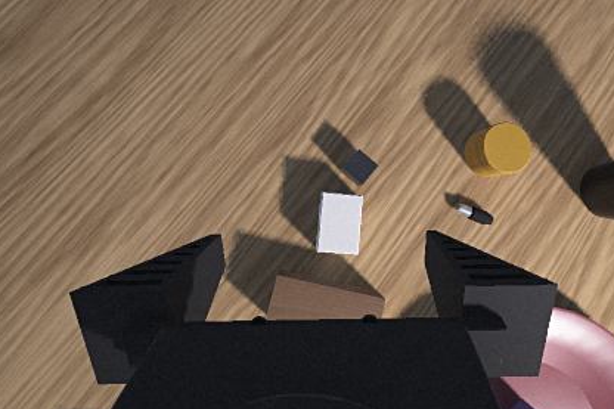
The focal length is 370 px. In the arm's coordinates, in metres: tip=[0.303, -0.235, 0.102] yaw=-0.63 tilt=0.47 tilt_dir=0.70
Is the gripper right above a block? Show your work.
Block: pixel (338, 223)
Where the gripper would land: (313, 230)
Offset right in the image ~ 0.021 m
Offset up in the image ~ 0.007 m
Image right, in the arm's axes = (cos(yaw), sin(yaw)) = (cos(-0.63), sin(-0.63)) = (0.808, -0.589)
Image up, in the arm's axes = (-sin(yaw), cos(yaw)) = (0.589, 0.808)
Move = offset right * image right + offset up * image up = 0.021 * (0.808, -0.589) + 0.007 * (0.589, 0.808) = (0.021, -0.007) m
Target = tip + move = (0.303, -0.235) + (0.021, -0.007) = (0.324, -0.242) m
Length of the move = sqrt(0.021**2 + (-0.007)**2) = 0.022 m
Lined up (within 0.02 m)? 0.022 >= 0.02, so no
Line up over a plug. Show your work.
Plug: pixel (474, 214)
Where the gripper would land: (313, 230)
Offset right in the image ~ 0.150 m
Offset up in the image ~ 0.012 m
Image right, in the arm's axes = (cos(yaw), sin(yaw)) = (cos(-0.63), sin(-0.63)) = (0.808, -0.589)
Image up, in the arm's axes = (-sin(yaw), cos(yaw)) = (0.589, 0.808)
Move = offset right * image right + offset up * image up = 0.150 * (0.808, -0.589) + 0.012 * (0.589, 0.808) = (0.128, -0.079) m
Target = tip + move = (0.303, -0.235) + (0.128, -0.079) = (0.431, -0.314) m
Length of the move = sqrt(0.128**2 + (-0.079)**2) = 0.150 m
Lined up to begin with (within 0.02 m)? 0.150 >= 0.02, so no
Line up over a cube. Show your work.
Cube: pixel (359, 167)
Where the gripper would land: (313, 230)
Offset right in the image ~ 0.040 m
Offset up in the image ~ 0.055 m
Image right, in the arm's axes = (cos(yaw), sin(yaw)) = (cos(-0.63), sin(-0.63)) = (0.808, -0.589)
Image up, in the arm's axes = (-sin(yaw), cos(yaw)) = (0.589, 0.808)
Move = offset right * image right + offset up * image up = 0.040 * (0.808, -0.589) + 0.055 * (0.589, 0.808) = (0.065, 0.021) m
Target = tip + move = (0.303, -0.235) + (0.065, 0.021) = (0.368, -0.214) m
Length of the move = sqrt(0.065**2 + 0.021**2) = 0.068 m
Lined up to begin with (within 0.02 m)? 0.068 >= 0.02, so no
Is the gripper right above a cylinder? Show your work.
Cylinder: pixel (498, 149)
Where the gripper would land: (313, 230)
Offset right in the image ~ 0.163 m
Offset up in the image ~ 0.068 m
Image right, in the arm's axes = (cos(yaw), sin(yaw)) = (cos(-0.63), sin(-0.63)) = (0.808, -0.589)
Image up, in the arm's axes = (-sin(yaw), cos(yaw)) = (0.589, 0.808)
Move = offset right * image right + offset up * image up = 0.163 * (0.808, -0.589) + 0.068 * (0.589, 0.808) = (0.172, -0.041) m
Target = tip + move = (0.303, -0.235) + (0.172, -0.041) = (0.475, -0.276) m
Length of the move = sqrt(0.172**2 + (-0.041)**2) = 0.177 m
Lined up (within 0.02 m)? 0.177 >= 0.02, so no
